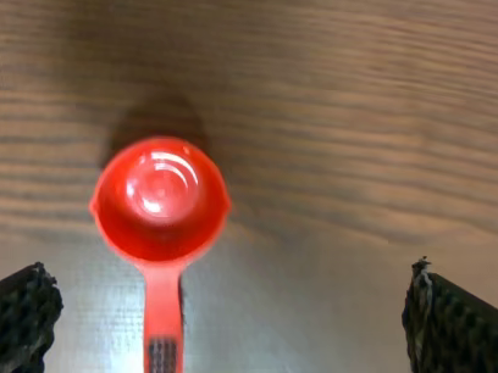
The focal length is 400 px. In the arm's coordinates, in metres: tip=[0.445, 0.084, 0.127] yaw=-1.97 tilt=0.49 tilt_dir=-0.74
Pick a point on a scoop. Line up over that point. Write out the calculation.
Scoop: at (160, 202)
Going straight down, the gripper lands at: (193, 217)
Error right in the image ≈ -0.017 m
Error up in the image ≈ 0.008 m
Image right, in the arm's axes = (cos(yaw), sin(yaw)) = (cos(-1.97), sin(-1.97)) = (-0.389, -0.921)
Image up, in the arm's axes = (-sin(yaw), cos(yaw)) = (0.921, -0.389)
Move = error right × image right + error up × image up = -0.017 × (-0.389, -0.921) + 0.008 × (0.921, -0.389) = (0.014, 0.013) m
Goal = tip + move = (0.445, 0.084) + (0.014, 0.013) = (0.459, 0.097) m
Distance to move = √(0.014² + 0.013²) = 0.019 m
Already lined up (within 0.02 m)? 0.019 < 0.02, so yes
